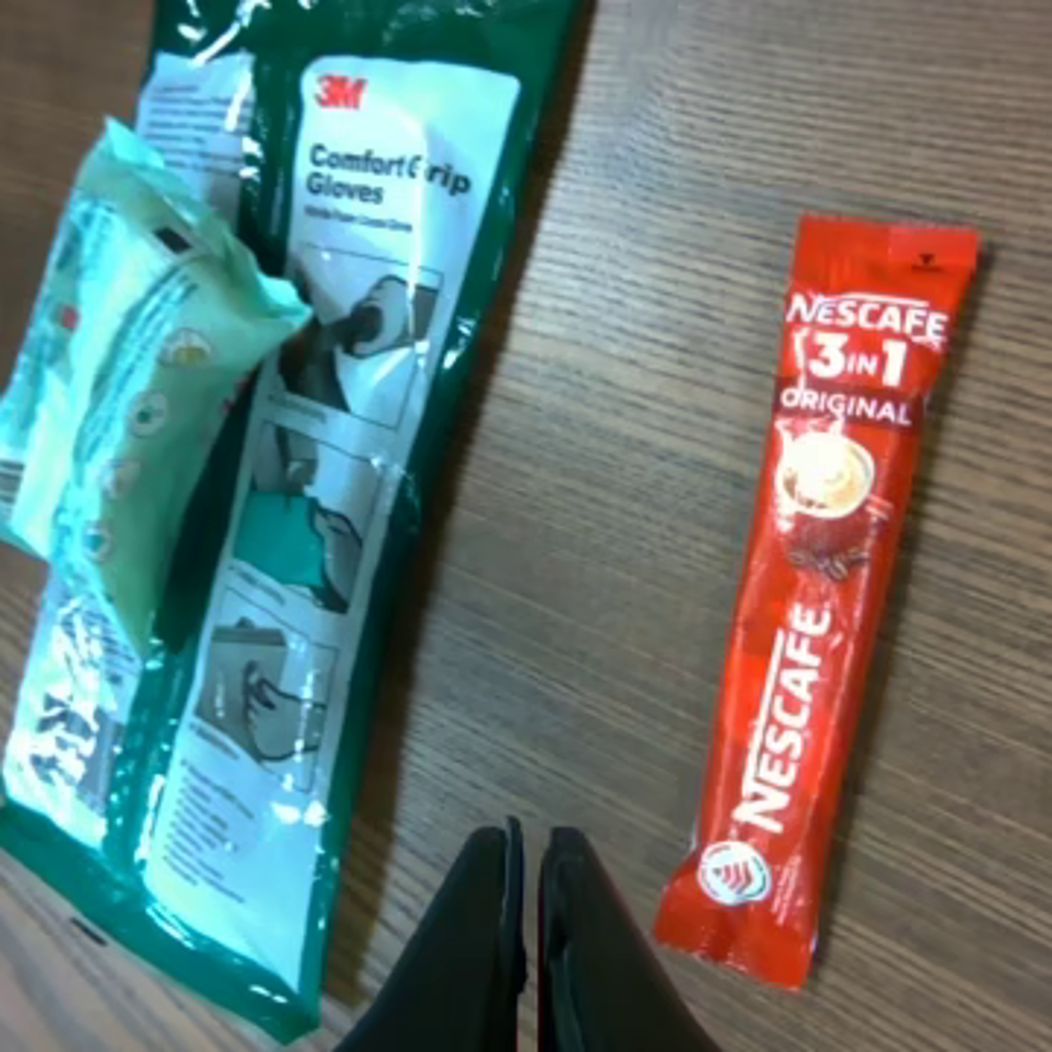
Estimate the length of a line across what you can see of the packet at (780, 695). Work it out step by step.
Actual span ~ 15.1 cm
Edge pixels: (718, 958), (891, 227)
Span in pixels = sqrt((891 - 718)**2 + (958 - 227)**2) = 751 px
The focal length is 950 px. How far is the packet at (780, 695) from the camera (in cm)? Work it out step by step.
Depth = focal length * actual span / span in pixels = 950 * 15.1 / 751 = 19.1 cm
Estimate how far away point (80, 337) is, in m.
0.233
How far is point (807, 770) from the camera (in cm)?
18.9
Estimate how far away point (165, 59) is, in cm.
27.3
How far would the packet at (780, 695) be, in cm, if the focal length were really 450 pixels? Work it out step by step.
Depth = focal length * actual span / span in pixels = 450 * 15.1 / 751 = 9.0 cm
